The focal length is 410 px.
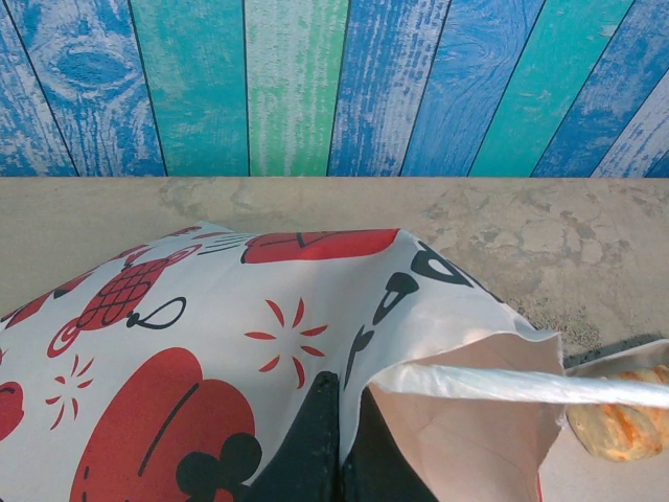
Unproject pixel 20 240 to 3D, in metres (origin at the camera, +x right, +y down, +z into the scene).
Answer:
(-0.295, -0.011, 0.377)

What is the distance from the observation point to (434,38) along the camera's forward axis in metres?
0.402

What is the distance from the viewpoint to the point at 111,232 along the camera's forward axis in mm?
396

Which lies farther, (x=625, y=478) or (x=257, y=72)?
(x=257, y=72)

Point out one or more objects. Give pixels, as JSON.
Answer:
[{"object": "bag", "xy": [209, 335]}]

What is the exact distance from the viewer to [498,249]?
0.447 meters

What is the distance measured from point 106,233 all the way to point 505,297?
39.7 cm

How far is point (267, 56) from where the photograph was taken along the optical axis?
1.290 feet

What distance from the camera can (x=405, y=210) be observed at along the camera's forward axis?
0.467m

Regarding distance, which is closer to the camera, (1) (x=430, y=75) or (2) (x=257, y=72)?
(2) (x=257, y=72)

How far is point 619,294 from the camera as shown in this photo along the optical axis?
1.402 ft

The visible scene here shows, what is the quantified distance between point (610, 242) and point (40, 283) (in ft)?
1.957

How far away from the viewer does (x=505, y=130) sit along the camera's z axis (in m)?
0.497

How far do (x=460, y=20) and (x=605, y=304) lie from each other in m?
0.321

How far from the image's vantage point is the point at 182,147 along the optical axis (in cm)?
45.2

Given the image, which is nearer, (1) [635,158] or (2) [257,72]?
(2) [257,72]

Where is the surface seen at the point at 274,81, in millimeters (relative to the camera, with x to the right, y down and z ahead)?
(-63, -173, 412)

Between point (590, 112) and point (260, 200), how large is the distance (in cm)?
41.3
